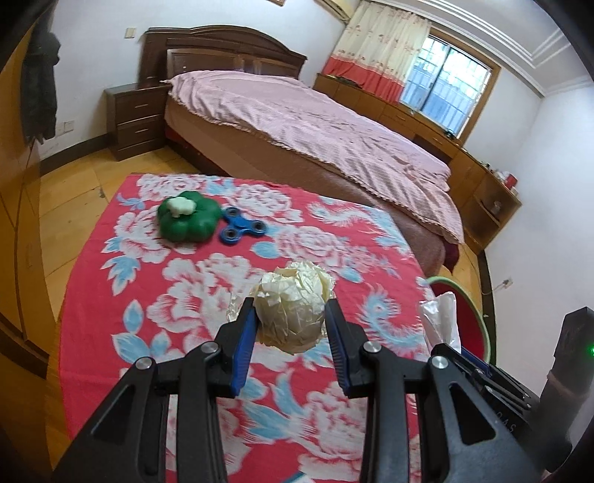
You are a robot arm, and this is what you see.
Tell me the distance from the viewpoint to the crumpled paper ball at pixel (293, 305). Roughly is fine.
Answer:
around 0.11 meters
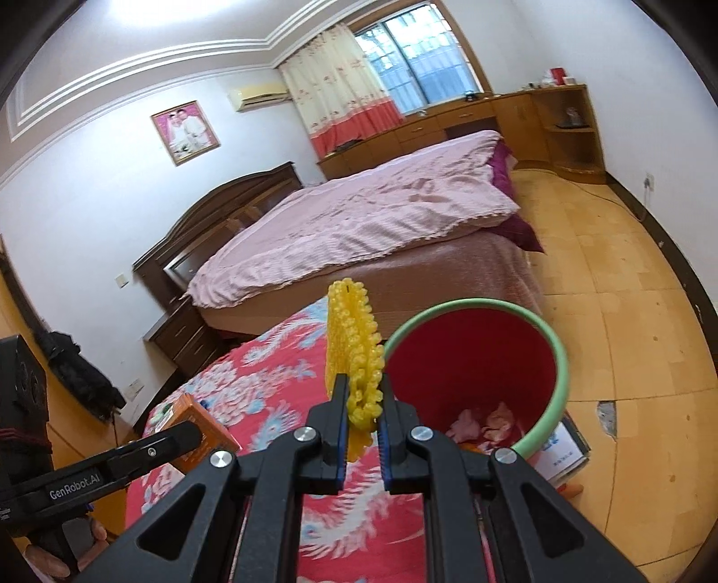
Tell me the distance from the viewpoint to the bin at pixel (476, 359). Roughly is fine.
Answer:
around 0.40 meters
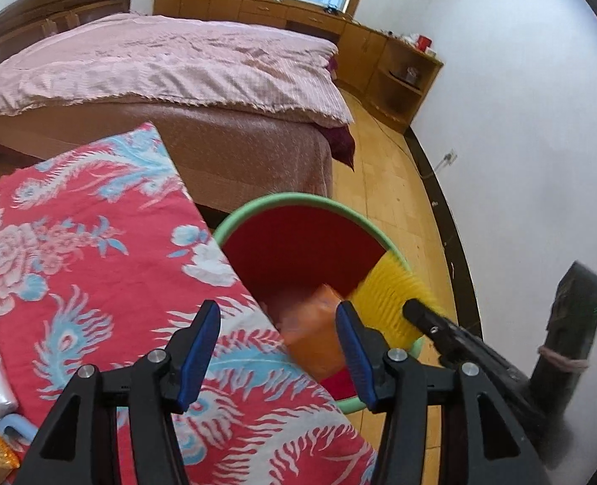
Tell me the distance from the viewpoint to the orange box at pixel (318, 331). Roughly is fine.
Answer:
around 0.17 meters
